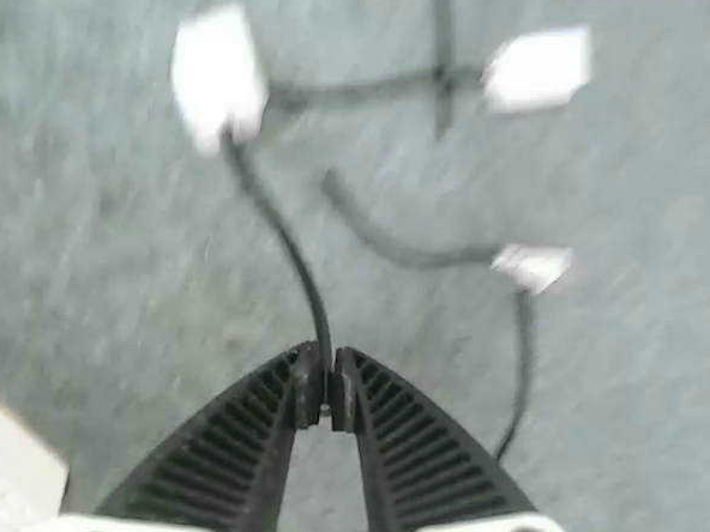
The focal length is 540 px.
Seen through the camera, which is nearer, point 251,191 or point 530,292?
point 251,191

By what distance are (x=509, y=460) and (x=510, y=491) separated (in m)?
0.297

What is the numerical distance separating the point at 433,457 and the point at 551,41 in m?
0.291

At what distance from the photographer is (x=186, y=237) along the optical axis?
0.851 ft

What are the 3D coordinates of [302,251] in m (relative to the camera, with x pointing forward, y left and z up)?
(0.282, 0.027, 0.008)

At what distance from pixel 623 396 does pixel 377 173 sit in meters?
0.252

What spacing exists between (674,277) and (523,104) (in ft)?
0.603

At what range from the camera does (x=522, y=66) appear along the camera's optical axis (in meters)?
0.309

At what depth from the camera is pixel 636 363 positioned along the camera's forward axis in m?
0.388

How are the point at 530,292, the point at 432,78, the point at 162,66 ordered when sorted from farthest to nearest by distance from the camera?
1. the point at 530,292
2. the point at 432,78
3. the point at 162,66

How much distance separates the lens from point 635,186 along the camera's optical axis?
36.0 cm

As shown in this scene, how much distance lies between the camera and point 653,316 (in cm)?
38.6

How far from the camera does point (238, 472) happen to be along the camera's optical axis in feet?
0.296

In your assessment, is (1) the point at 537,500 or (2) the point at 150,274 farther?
(1) the point at 537,500

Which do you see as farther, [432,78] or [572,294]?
[572,294]

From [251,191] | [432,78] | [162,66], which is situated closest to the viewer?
[162,66]

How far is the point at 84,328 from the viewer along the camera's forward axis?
249 millimetres

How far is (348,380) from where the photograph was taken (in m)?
0.120

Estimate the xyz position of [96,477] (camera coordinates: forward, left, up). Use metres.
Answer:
(0.260, 0.123, -0.101)

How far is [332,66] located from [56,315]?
0.569ft

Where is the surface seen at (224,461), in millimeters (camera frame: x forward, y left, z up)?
(92, 22, -33)

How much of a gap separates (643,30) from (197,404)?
0.348m

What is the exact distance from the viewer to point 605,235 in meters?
0.357
